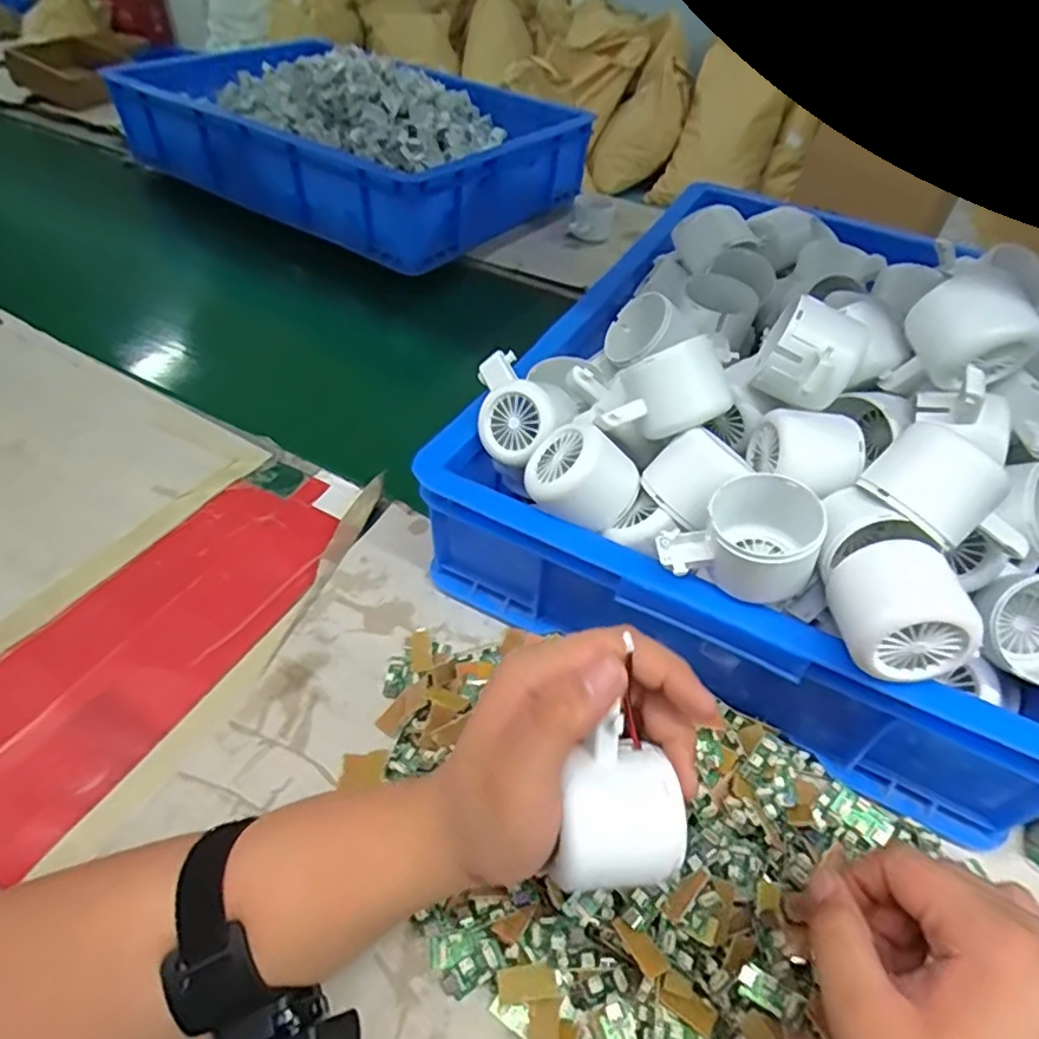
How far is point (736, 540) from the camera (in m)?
0.333
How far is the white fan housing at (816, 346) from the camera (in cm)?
37.8
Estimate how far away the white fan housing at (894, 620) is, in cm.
32.4
